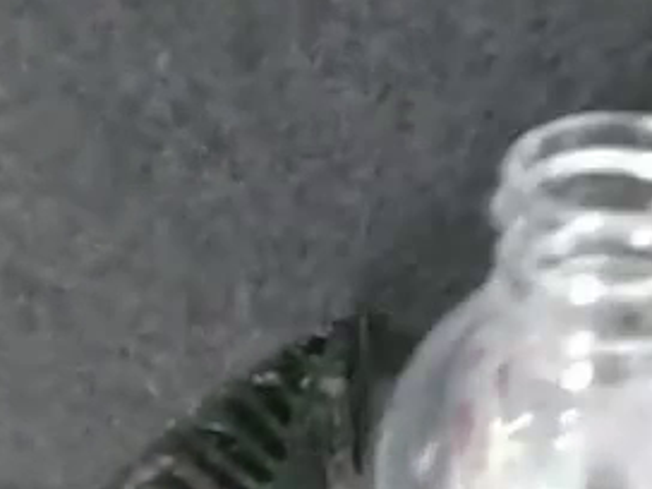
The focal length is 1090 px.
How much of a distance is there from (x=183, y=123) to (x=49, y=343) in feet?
0.117

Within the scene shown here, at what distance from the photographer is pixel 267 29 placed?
104 mm

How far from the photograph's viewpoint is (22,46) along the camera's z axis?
0.358ft

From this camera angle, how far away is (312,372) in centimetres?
11.7

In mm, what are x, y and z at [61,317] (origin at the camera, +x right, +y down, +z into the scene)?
(-30, 8, 129)

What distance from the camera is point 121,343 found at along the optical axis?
0.130 metres

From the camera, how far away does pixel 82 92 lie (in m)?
0.111

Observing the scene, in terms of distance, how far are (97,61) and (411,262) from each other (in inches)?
1.50

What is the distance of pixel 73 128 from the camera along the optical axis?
11.4cm

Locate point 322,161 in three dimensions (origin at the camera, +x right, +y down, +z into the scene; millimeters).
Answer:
(0, -9, 112)

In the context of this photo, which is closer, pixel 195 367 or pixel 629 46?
pixel 629 46

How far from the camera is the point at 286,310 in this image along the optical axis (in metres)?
0.124

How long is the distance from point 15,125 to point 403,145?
3.9cm

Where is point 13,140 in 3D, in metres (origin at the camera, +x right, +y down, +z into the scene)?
(-0.032, -0.011, 0.116)

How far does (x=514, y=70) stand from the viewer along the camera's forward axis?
0.103m

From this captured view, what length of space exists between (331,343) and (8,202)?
0.123 ft

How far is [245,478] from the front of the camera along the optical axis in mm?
105
